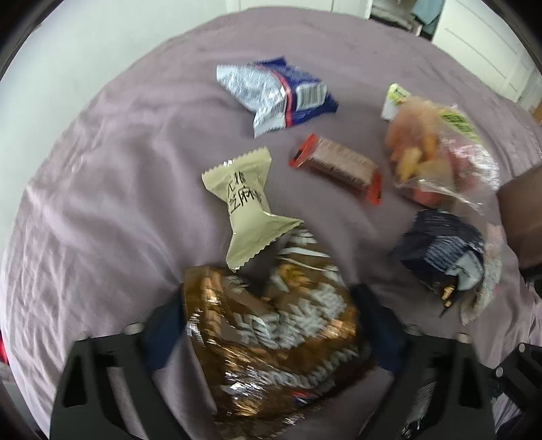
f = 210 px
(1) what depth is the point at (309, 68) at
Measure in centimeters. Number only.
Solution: 20.4
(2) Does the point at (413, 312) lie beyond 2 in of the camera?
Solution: Yes.
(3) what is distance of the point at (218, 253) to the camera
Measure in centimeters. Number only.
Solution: 11.4
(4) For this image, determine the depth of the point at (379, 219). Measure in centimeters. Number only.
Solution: 12.5
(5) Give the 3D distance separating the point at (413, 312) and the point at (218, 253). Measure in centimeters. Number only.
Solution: 12.4
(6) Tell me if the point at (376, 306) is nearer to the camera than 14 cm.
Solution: Yes.
